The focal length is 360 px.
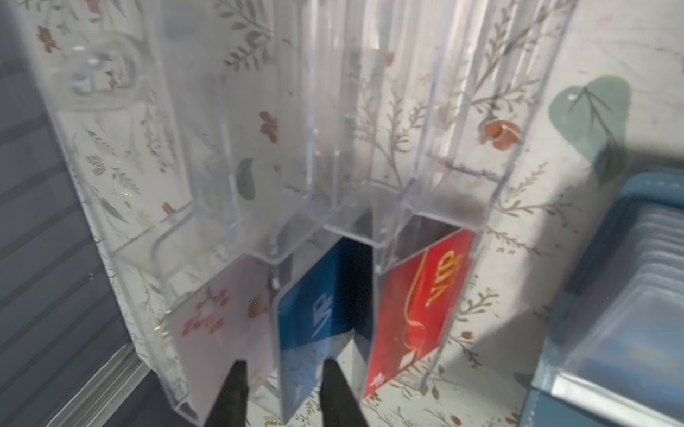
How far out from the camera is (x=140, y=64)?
0.195m

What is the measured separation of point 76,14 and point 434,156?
227mm

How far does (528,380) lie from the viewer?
200 mm

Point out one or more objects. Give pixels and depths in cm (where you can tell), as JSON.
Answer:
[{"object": "clear acrylic box", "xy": [323, 72]}, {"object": "red VIP card", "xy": [425, 297], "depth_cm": 16.0}, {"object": "pink-white card", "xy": [216, 320], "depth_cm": 12.8}]

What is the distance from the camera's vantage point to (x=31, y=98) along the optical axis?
0.303 m

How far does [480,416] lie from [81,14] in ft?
1.065

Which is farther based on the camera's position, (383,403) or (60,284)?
(60,284)

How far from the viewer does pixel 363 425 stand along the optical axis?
0.078 m

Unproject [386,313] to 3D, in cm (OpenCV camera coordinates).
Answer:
(1.5, 3.4, 14.6)

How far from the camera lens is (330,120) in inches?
6.38

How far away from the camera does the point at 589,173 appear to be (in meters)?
0.134

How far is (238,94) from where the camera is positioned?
6.92 inches

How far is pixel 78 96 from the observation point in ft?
0.798

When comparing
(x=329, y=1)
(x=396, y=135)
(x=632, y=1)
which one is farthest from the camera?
(x=396, y=135)

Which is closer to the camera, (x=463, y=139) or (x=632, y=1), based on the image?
(x=632, y=1)

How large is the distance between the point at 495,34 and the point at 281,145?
0.103 meters

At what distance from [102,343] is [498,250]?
610 millimetres

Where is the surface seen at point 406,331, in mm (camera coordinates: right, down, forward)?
(25, 45, 168)
